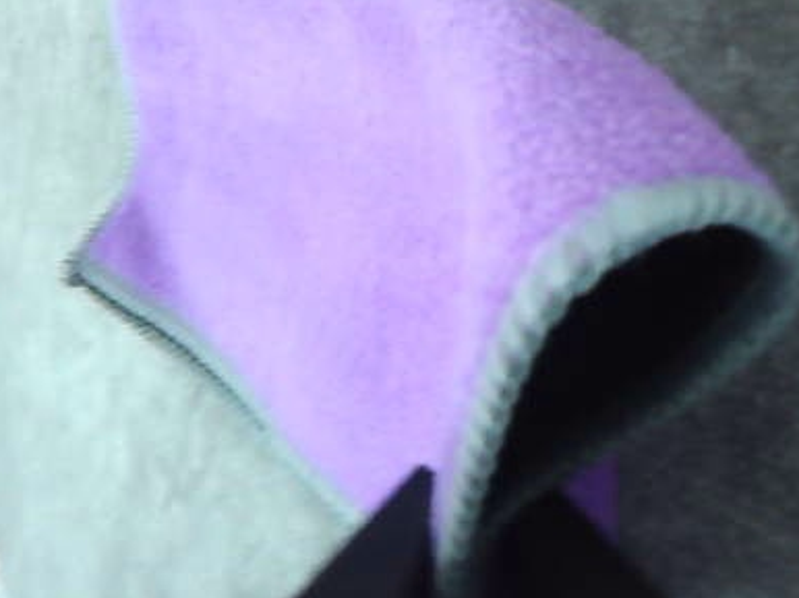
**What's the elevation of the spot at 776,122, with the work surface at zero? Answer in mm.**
0

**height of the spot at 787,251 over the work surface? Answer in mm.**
20

